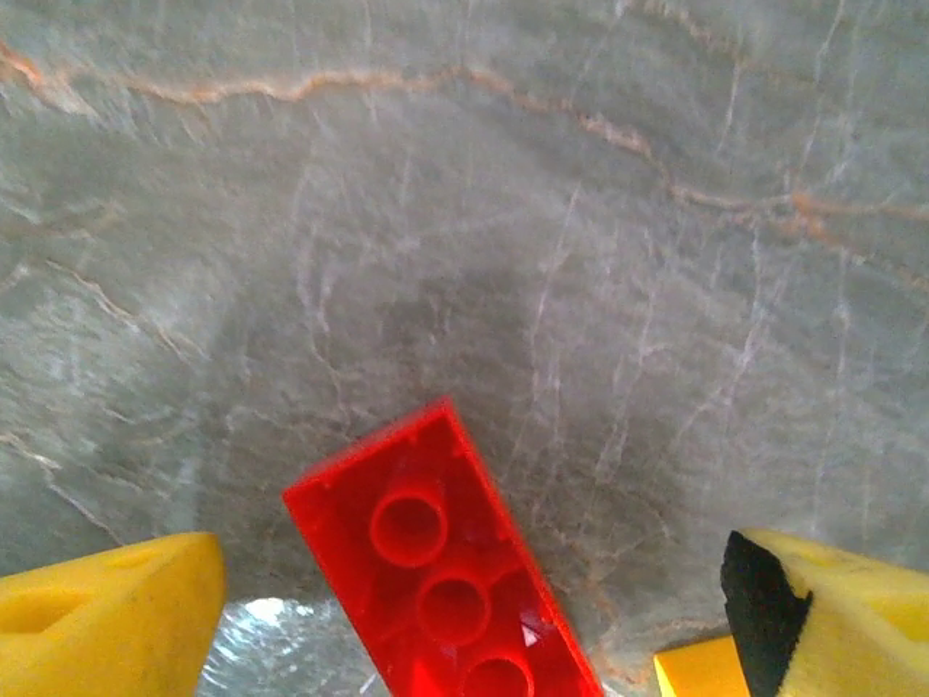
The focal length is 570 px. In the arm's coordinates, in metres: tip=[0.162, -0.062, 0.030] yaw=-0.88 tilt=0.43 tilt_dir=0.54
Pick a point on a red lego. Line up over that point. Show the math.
Red lego: at (408, 529)
Spot straight below the gripper: (462, 544)
Error right in the image ≈ -0.010 m
Error up in the image ≈ 0.002 m
Image right, in the arm's axes = (cos(yaw), sin(yaw)) = (cos(-0.88), sin(-0.88)) = (0.637, -0.771)
Image up, in the arm's axes = (-sin(yaw), cos(yaw)) = (0.771, 0.637)
Move = error right * image right + error up * image up = -0.010 * (0.637, -0.771) + 0.002 * (0.771, 0.637) = (-0.005, 0.009) m
Goal = tip + move = (0.162, -0.062) + (-0.005, 0.009) = (0.157, -0.053) m
Length of the move = sqrt((-0.005)^2 + 0.009^2) = 0.010 m
Lined up already (within 0.02 m)? 0.010 < 0.02, so yes
